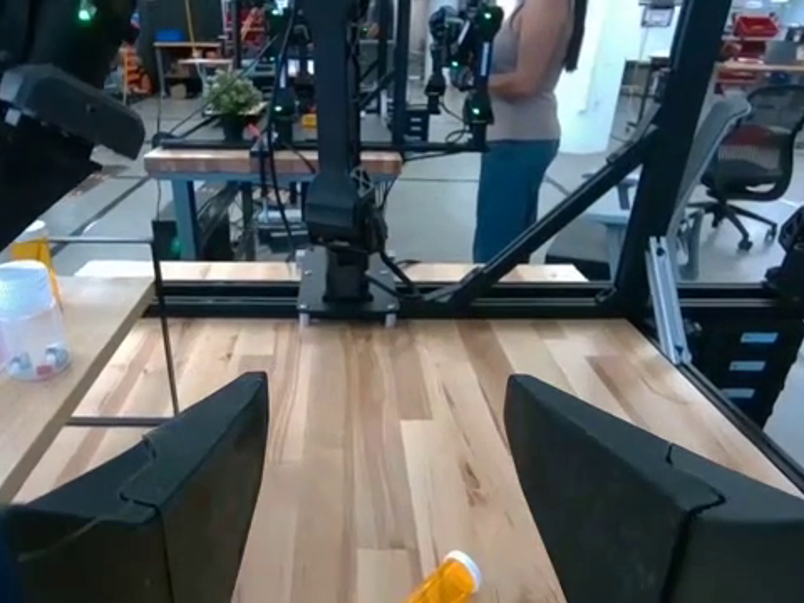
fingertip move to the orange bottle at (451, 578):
5.4cm right; 22.2cm down; 16.4cm forward.
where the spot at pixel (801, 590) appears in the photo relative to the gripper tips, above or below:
Below.
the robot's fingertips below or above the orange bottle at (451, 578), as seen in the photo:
Above.
